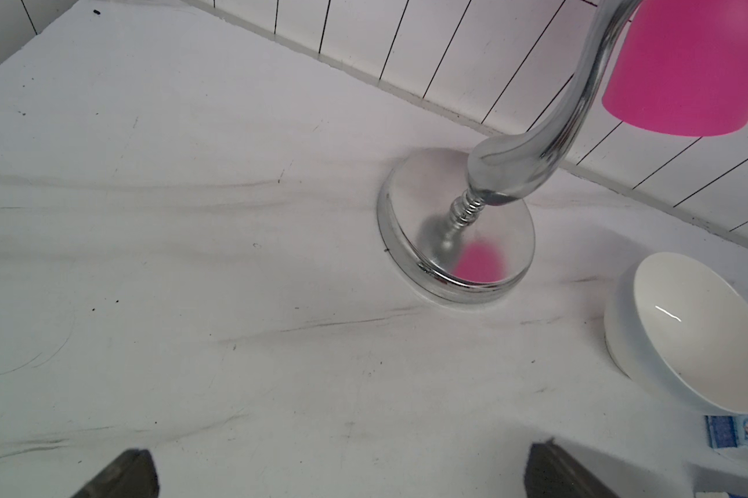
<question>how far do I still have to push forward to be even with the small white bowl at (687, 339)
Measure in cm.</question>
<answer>21.2 centimetres forward.</answer>
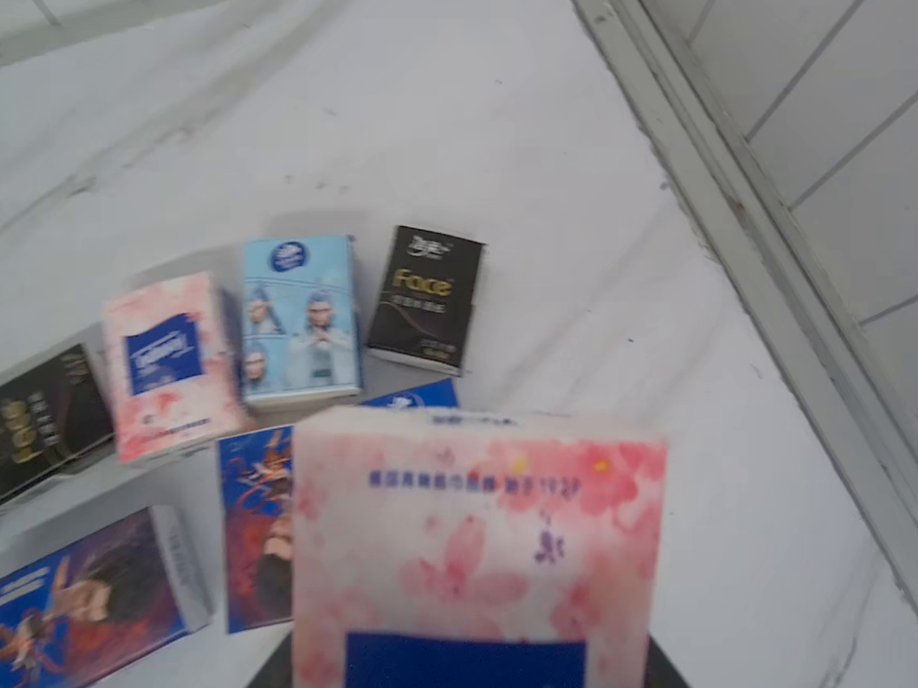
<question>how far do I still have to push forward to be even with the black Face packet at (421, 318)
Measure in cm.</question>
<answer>17.7 centimetres forward.</answer>
